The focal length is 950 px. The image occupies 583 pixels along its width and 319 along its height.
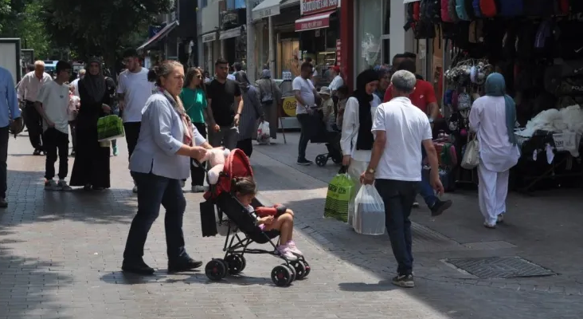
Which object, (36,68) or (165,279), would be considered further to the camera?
(36,68)

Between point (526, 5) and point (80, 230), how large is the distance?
6222mm

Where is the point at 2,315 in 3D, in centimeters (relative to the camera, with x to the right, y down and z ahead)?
(-199, 107, 653)

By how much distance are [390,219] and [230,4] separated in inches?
1333

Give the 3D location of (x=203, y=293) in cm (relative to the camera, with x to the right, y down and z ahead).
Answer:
(-68, 104, 732)

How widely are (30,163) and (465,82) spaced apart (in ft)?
28.2

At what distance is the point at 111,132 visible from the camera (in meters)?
12.6

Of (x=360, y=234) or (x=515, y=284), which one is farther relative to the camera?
(x=360, y=234)

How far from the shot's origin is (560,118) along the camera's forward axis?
39.9ft

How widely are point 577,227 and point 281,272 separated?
4.13m

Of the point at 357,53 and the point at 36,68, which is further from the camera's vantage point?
the point at 357,53

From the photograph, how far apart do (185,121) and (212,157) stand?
487mm

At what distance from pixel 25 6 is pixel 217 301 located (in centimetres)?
4088

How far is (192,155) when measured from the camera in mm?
7569

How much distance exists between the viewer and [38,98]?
13442 mm

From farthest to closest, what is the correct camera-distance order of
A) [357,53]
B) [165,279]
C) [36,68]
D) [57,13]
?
[57,13], [357,53], [36,68], [165,279]

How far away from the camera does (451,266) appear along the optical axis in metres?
8.57

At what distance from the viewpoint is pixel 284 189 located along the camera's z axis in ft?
44.9

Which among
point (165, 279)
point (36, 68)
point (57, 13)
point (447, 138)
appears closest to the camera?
point (165, 279)

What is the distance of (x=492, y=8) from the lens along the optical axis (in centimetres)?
1227

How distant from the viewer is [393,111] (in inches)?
303

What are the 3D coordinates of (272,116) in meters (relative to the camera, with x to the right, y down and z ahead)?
(-0.41, -0.96, 20.86)

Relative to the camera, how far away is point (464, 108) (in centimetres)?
1252
